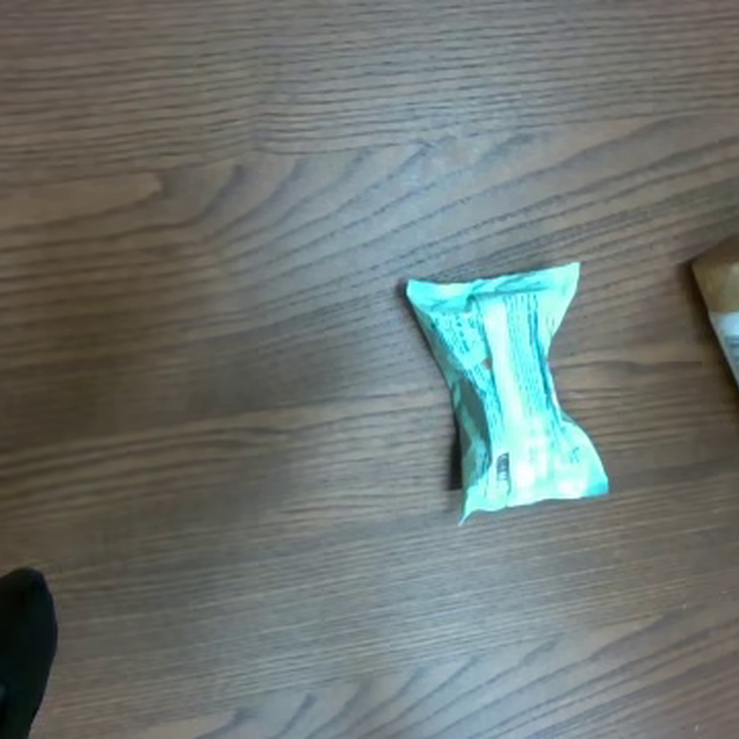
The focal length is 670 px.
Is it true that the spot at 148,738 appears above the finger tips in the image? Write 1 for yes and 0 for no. 0
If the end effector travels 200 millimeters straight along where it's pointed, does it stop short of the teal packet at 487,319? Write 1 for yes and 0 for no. 1
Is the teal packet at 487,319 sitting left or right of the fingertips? right
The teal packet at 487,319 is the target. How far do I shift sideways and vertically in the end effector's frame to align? right 48 millimeters, down 52 millimeters
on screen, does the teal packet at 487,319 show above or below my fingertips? above
